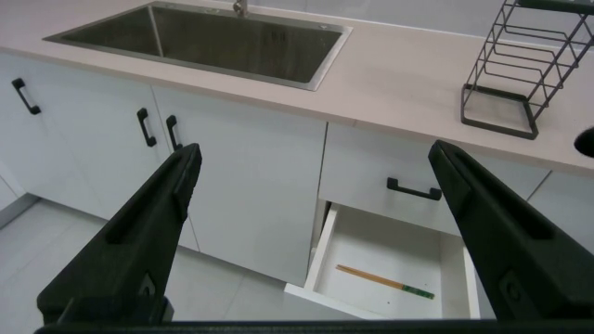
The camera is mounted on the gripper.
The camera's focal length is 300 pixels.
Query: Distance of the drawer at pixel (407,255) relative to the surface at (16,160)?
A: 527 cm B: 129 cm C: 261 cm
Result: B: 129 cm
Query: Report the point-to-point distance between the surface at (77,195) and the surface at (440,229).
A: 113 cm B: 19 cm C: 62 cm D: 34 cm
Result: A: 113 cm
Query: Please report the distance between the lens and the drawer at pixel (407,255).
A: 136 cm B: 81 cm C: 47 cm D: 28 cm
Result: B: 81 cm
